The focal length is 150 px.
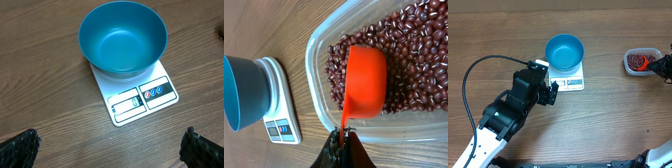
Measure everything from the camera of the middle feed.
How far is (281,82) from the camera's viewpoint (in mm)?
344

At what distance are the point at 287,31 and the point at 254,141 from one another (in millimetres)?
480

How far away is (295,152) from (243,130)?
1.483 ft

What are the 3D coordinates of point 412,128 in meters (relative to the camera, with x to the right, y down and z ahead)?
(0.055, 0.032, 0.105)

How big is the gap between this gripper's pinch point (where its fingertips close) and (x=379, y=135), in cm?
3.7

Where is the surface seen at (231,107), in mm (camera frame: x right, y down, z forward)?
(-265, 59, 405)

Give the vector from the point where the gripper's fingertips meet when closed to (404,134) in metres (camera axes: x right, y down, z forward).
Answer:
(0.042, 0.002, 0.010)

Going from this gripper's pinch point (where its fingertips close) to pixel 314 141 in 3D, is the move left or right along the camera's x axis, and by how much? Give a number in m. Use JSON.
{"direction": "left", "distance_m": 0.051}

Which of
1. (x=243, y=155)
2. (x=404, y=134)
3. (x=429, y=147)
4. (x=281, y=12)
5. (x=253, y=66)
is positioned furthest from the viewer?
(x=243, y=155)

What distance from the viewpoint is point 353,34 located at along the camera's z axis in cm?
15.5

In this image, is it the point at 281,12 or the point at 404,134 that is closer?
the point at 404,134

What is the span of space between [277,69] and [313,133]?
16.1cm

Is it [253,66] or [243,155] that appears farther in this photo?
[243,155]

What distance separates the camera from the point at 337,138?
8.0 centimetres

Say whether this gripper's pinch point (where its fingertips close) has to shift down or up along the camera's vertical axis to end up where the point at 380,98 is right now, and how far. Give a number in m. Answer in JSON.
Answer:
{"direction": "up", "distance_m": 0.023}

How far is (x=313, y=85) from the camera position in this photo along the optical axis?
171mm

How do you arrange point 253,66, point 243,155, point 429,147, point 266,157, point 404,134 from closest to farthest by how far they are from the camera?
point 404,134 → point 429,147 → point 253,66 → point 266,157 → point 243,155

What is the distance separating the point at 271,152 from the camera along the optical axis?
1.631ft

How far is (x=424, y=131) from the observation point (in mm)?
98

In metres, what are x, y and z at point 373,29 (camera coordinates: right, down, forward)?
(0.035, -0.051, 0.140)

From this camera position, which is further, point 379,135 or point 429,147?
point 429,147

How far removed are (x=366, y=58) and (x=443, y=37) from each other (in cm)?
5.8

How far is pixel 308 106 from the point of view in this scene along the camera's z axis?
316mm

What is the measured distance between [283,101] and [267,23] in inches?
8.59

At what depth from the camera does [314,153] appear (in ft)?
1.05

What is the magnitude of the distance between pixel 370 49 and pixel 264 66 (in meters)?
0.29

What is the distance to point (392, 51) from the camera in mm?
135
